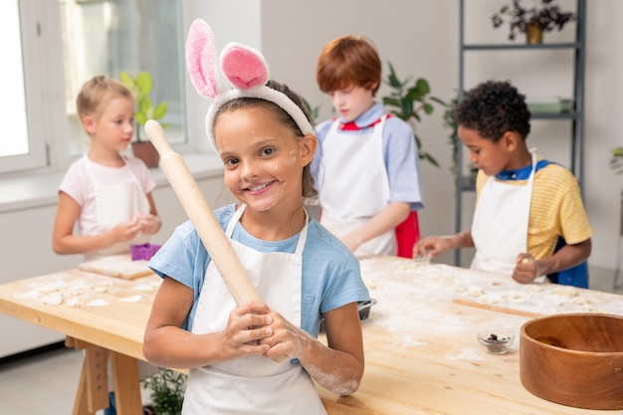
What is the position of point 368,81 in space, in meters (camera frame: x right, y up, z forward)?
(0.19, 0.42, 2.87)

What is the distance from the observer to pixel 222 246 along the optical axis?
1414mm

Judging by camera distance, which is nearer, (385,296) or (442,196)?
(385,296)

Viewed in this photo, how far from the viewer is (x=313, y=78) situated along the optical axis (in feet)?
16.0

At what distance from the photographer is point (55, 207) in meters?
3.89

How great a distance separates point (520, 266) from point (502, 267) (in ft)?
1.02

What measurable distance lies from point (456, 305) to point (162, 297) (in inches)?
34.7

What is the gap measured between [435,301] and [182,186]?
3.02ft

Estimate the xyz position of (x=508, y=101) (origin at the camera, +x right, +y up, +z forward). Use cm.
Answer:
(58, 31, 254)

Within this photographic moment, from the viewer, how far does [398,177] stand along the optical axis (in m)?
2.90

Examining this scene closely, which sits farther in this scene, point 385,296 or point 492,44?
point 492,44

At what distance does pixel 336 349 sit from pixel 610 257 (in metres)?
4.57

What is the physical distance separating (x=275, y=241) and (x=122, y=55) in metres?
3.41

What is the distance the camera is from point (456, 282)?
92.0 inches

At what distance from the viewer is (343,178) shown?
2.98m

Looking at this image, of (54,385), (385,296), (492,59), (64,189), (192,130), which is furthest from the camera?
(492,59)

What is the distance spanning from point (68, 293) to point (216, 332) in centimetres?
99

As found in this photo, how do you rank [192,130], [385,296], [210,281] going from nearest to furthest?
[210,281] → [385,296] → [192,130]

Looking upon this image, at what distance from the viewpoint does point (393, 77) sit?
494 centimetres

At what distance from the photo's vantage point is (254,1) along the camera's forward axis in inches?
177

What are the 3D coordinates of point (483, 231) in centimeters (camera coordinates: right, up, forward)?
(54, -7, 269)

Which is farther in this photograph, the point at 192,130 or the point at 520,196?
the point at 192,130

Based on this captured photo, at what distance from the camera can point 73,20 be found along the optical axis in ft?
14.6
